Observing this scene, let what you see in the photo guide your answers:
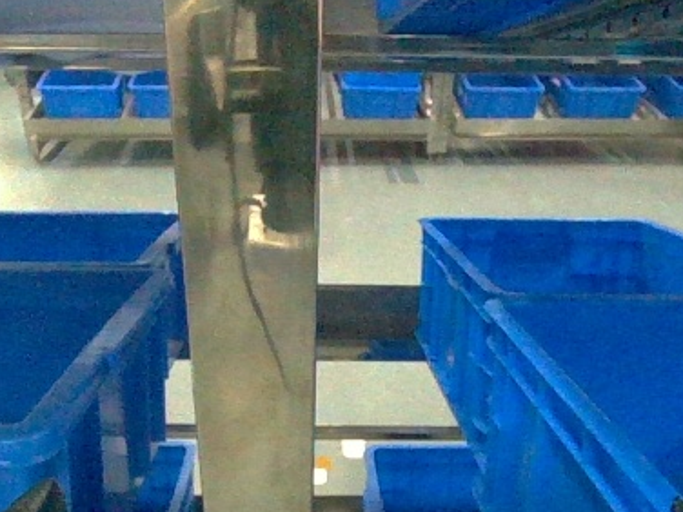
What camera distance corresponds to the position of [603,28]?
0.529 metres

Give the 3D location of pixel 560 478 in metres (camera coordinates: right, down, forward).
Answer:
(0.130, 0.133, 0.431)

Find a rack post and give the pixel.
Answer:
[246,345]

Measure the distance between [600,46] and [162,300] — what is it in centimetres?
38.4

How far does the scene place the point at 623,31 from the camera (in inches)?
19.24

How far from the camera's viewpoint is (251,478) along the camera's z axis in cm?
23.5

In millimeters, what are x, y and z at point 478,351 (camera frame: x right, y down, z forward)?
(122, 86, 657)

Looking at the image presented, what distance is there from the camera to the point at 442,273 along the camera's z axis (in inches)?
33.13

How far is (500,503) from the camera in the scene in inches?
21.60

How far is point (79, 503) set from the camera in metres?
0.415

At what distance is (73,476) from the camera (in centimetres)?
40.0

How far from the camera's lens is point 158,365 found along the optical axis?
647 millimetres
